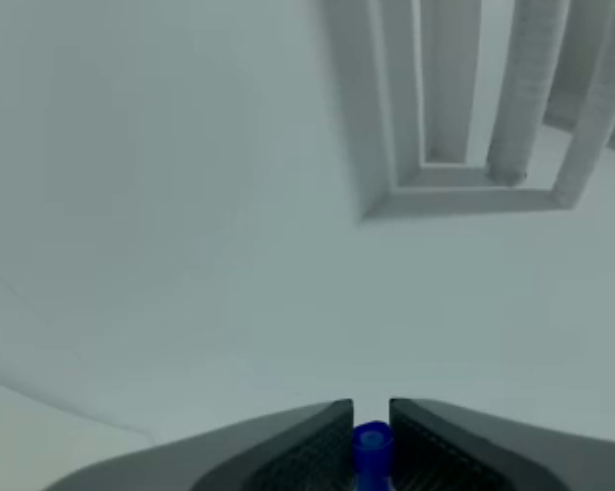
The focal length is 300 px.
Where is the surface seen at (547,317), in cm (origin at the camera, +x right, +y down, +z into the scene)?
(55.3, 16.8, 53.6)

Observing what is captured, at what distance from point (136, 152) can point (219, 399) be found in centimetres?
54.7

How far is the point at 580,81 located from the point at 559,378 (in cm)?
203.4

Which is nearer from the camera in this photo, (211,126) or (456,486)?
(456,486)

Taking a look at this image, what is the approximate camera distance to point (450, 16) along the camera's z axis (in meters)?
0.661

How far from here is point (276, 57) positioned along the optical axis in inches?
19.59

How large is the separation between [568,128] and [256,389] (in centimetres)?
190.9

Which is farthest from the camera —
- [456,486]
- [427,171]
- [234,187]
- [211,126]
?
[427,171]

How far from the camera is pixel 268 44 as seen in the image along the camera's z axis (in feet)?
1.558

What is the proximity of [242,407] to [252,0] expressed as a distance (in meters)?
0.786

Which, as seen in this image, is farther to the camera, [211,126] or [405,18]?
[405,18]

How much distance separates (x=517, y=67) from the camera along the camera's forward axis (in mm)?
596

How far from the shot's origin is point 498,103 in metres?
0.735

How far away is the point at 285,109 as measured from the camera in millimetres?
563

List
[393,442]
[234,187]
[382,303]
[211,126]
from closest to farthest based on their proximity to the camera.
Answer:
[393,442] < [211,126] < [234,187] < [382,303]

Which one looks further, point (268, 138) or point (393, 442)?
point (268, 138)

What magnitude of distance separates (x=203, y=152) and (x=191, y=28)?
19.3 cm

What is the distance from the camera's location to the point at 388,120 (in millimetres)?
789

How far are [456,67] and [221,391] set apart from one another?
1.113 m

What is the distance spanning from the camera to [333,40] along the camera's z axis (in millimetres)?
551

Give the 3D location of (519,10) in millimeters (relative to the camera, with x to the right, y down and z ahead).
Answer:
(478, -597, 501)

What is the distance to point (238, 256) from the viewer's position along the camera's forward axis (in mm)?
644

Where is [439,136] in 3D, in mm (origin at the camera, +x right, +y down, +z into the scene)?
(467, -411, 984)
